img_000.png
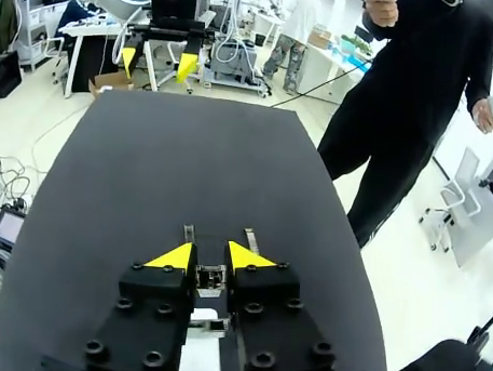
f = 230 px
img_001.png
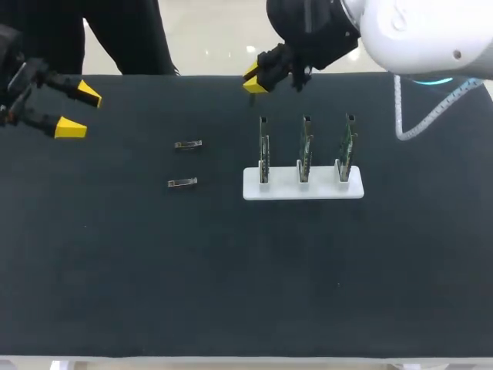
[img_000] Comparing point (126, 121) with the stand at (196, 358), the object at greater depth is point (126, 121).
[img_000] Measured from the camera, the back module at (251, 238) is 39.7cm away.
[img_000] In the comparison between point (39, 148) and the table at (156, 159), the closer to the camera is the table at (156, 159).
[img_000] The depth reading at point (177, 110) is 60.6cm.
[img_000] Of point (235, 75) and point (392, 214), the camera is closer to point (392, 214).
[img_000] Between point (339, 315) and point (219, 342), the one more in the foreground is point (219, 342).
